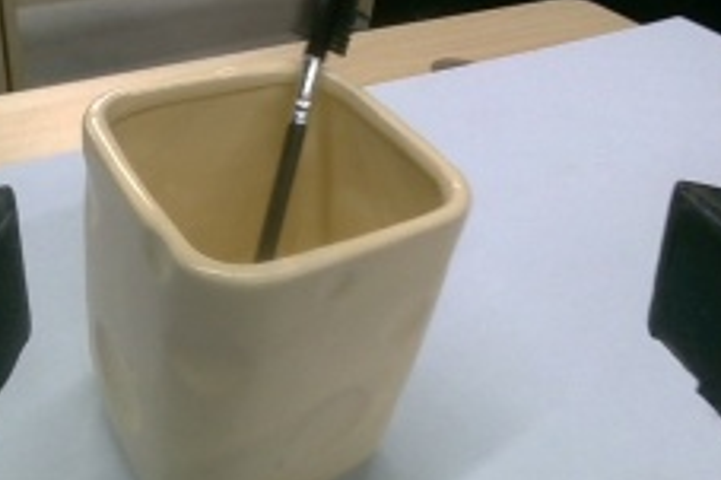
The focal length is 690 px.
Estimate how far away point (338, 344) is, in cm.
16.2
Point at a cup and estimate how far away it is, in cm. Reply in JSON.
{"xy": [262, 313], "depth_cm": 14.1}
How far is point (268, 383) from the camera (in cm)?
15.6
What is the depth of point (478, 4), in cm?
156.3
